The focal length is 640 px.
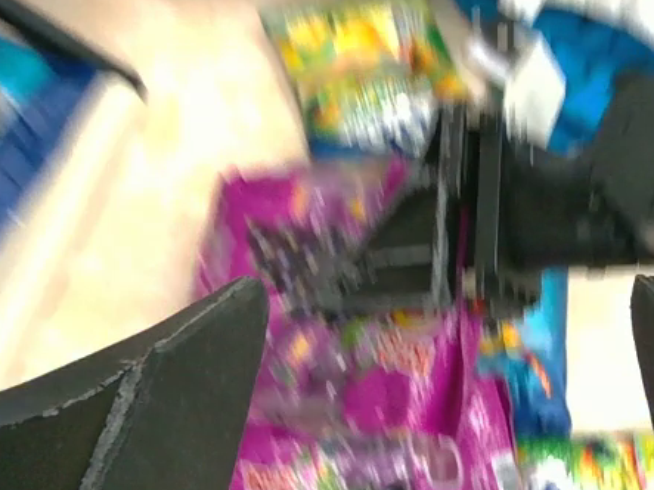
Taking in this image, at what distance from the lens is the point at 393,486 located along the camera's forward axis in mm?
350

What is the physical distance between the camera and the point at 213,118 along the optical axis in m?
0.485

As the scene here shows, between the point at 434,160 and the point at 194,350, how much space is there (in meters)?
0.212

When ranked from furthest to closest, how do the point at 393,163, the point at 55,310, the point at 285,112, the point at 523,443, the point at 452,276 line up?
1. the point at 285,112
2. the point at 55,310
3. the point at 523,443
4. the point at 393,163
5. the point at 452,276

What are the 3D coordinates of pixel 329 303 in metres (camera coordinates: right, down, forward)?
(0.003, 0.029, 0.324)

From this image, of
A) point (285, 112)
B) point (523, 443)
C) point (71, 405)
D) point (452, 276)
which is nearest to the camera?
point (71, 405)

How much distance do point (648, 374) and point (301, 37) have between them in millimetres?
395

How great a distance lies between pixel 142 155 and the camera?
47.6cm

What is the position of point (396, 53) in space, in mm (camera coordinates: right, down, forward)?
(52, -142, 467)

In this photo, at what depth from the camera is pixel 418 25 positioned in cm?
48.0

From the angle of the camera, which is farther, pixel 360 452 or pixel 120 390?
pixel 360 452

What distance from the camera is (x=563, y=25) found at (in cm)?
45.2

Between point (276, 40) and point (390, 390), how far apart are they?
289 mm

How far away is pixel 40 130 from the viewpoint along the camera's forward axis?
0.441m

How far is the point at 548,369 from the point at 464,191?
0.551 ft

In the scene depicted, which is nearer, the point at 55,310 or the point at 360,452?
the point at 360,452

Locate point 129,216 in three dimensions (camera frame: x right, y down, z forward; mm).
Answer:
(-130, -20, 462)

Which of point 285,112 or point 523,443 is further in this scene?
point 285,112

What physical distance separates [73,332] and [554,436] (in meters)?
0.310

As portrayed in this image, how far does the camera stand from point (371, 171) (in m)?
0.345

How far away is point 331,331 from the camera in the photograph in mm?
328

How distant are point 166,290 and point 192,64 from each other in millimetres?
174

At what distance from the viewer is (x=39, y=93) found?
1.456 ft
